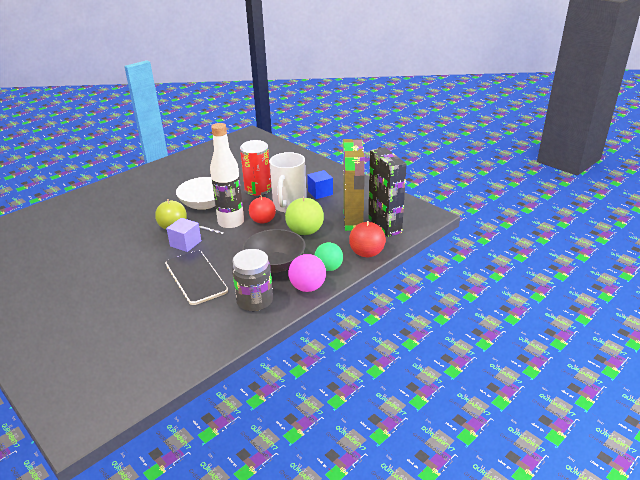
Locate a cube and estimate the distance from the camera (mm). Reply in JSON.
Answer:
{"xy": [320, 184], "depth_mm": 1380}

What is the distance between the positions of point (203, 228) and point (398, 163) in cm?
45.4

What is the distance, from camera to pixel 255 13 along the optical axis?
93.91 inches

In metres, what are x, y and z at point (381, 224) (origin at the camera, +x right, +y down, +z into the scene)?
(0.134, -0.034, 1.263)

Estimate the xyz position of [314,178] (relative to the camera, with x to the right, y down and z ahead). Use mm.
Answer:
(-13, -147, 1387)

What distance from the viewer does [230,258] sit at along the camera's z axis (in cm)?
120.1

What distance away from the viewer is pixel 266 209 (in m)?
1.277

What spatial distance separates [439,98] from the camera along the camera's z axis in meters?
4.218

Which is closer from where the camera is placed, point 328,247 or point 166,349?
point 166,349

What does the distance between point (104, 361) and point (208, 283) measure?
0.793 ft

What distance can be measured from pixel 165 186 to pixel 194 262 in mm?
368

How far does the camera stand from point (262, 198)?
4.245ft

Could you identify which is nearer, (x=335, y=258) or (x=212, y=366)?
(x=212, y=366)

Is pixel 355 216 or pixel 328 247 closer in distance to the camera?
pixel 328 247

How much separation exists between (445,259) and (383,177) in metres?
1.459

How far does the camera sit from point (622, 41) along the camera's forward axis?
2876 millimetres

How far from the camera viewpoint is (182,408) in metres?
1.922

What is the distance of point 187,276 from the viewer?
1140 mm
